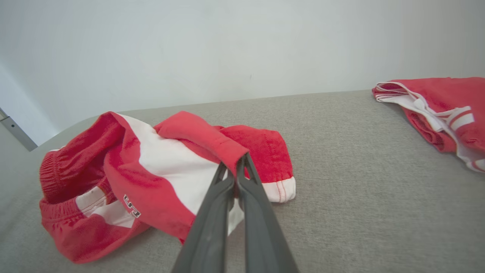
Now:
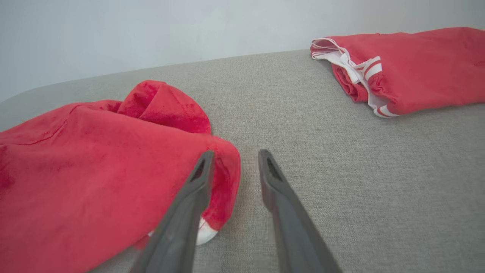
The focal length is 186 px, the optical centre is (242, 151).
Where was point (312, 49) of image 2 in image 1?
[375, 91]
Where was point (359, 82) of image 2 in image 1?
[442, 130]
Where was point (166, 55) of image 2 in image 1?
[218, 91]
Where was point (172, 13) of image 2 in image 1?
[230, 55]
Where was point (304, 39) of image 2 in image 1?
[355, 78]
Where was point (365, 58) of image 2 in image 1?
[444, 104]
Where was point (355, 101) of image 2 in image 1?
[441, 150]
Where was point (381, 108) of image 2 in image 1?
[477, 162]
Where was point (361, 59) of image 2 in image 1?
[439, 105]
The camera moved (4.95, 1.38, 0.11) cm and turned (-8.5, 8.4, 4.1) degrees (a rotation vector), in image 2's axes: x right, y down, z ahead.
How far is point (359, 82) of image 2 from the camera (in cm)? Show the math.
In image 1: (442, 130)
Lens distortion: too large to triangulate
Depth by eye: about 22.1 cm
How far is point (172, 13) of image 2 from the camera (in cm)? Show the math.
In image 1: (230, 55)
Lens distortion: small
Without the rotation = (230, 55) rotated by (8.5, -8.4, -4.1) degrees = (191, 16)
Parallax in x = 191 - 172 = 19 px
Pixels from centre = 191 - 242 = -51 px
Depth = (focal length * move right - pixels from centre * move ahead) / parallax = (186 * 4.95 - (-51) * 0.11) / 19 = (920.7 - (-5.61)) / 19 = 926.31 / 19 = 48.8 cm
